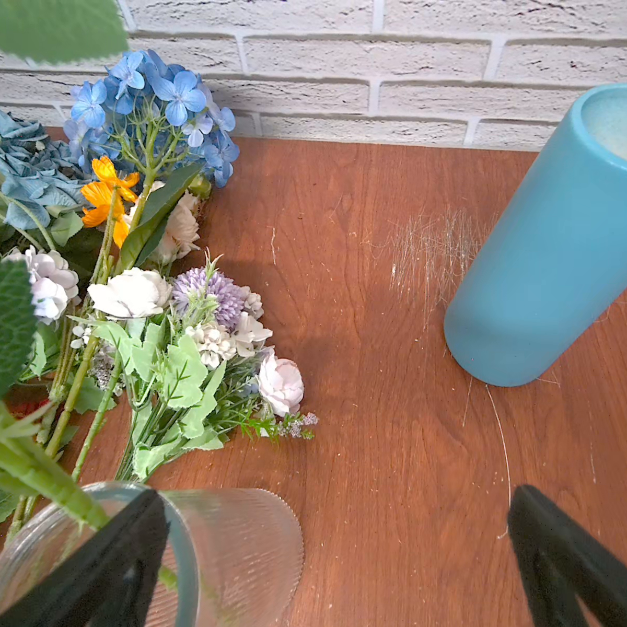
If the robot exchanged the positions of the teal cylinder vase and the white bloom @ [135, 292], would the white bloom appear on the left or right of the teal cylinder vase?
Right

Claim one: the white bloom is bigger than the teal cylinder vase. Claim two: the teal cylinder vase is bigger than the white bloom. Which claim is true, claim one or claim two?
Claim two

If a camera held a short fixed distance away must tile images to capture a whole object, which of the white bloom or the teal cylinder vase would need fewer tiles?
The white bloom

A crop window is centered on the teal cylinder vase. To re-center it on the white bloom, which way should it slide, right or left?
Left

